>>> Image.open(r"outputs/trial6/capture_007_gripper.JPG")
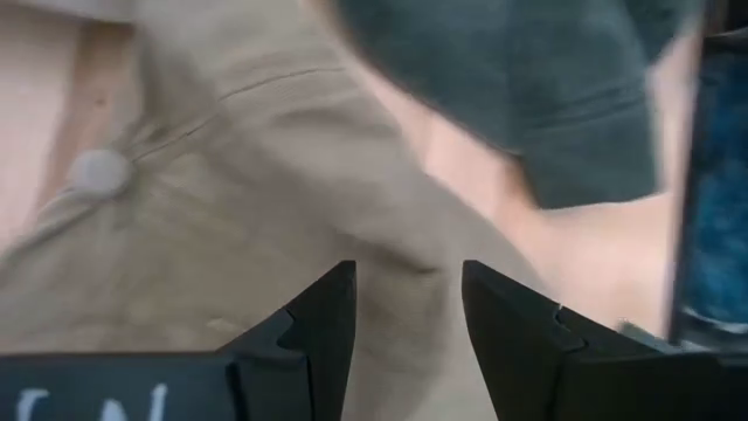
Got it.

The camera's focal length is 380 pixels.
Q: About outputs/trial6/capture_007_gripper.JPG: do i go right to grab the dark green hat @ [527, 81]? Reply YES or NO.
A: YES
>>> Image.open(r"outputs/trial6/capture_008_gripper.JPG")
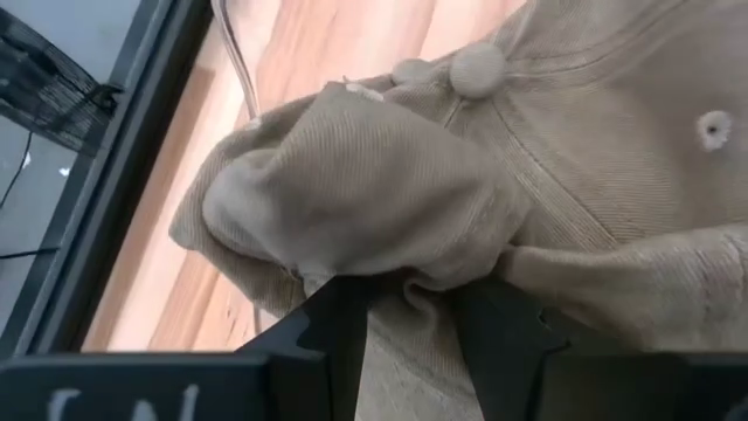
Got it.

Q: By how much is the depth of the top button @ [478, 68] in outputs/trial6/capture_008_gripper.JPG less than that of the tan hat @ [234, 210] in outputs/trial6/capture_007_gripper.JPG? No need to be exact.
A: 33 millimetres
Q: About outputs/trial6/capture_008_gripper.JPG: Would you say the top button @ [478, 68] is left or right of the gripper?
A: Right
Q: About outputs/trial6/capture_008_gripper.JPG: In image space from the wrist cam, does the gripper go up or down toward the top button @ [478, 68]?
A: Up
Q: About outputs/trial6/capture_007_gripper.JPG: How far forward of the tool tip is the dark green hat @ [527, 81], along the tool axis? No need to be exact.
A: 120 millimetres
